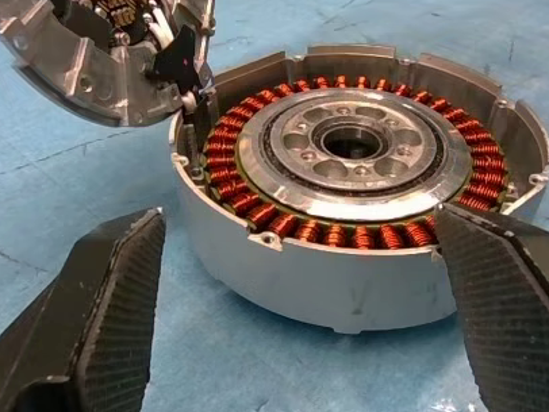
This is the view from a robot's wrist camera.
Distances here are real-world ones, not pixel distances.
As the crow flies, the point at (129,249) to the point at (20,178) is 4 in.
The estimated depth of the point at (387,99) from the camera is 6 in.
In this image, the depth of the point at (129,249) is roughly 4 in.
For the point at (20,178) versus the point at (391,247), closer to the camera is the point at (391,247).
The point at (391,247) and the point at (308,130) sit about 2 in from each other.
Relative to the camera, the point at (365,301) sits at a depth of 4 in.
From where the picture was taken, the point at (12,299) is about 5 in away.
